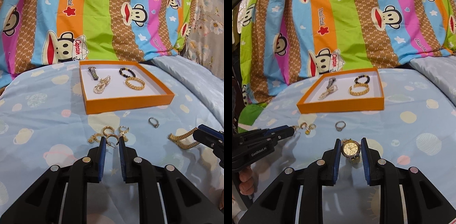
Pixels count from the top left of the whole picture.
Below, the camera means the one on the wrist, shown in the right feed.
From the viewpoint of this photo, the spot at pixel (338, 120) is 21.8 centimeters away.
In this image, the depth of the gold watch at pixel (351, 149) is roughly 11.2 centimeters.
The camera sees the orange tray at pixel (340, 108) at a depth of 22.9 centimeters.
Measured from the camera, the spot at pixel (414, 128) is 15.7 centimeters away.
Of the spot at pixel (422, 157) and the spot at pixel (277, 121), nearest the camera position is the spot at pixel (422, 157).
